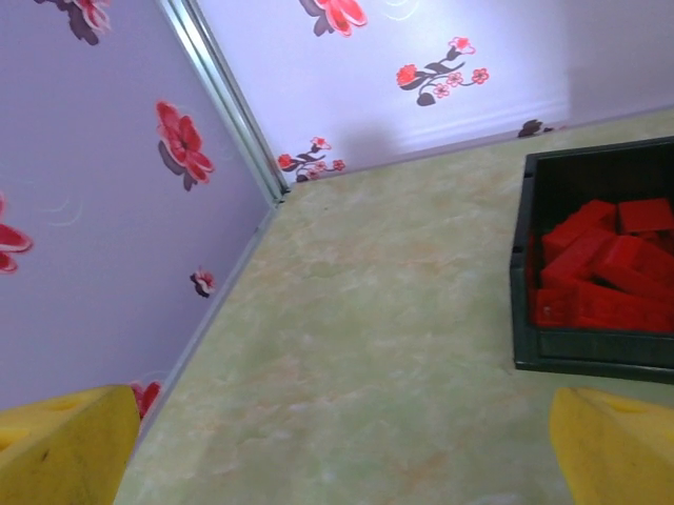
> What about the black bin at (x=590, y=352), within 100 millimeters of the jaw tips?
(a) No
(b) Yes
a
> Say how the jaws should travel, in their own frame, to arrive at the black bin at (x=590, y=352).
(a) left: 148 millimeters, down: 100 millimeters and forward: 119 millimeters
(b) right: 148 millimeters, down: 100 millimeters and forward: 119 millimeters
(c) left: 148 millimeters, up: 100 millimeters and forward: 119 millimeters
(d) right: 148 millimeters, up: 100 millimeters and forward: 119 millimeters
b
